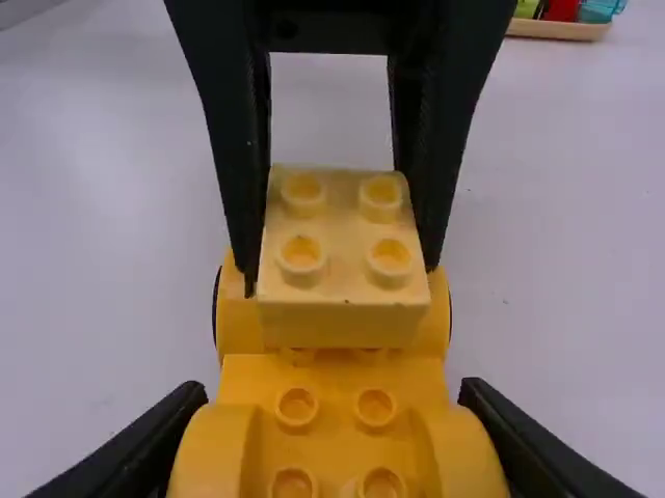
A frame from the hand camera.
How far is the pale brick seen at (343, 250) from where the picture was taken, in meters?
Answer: Around 0.083 m
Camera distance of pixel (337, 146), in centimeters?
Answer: Around 21.1 cm
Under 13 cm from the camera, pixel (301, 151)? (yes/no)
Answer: No
